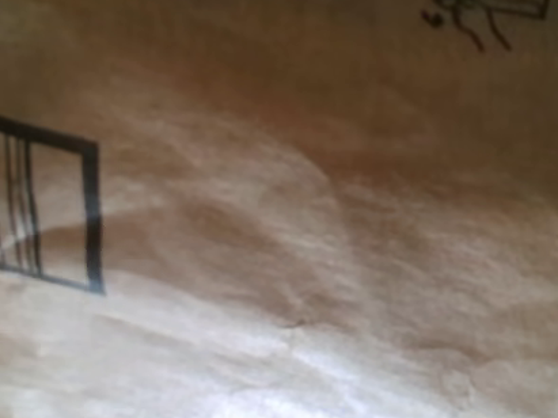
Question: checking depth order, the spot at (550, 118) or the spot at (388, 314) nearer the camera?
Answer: The spot at (550, 118), it seems.

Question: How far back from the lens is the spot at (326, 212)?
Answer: 13.6 cm, roughly.

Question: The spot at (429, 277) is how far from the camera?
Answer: That's 13.8 cm.

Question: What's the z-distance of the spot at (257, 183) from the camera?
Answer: It's roughly 13.7 cm from the lens.

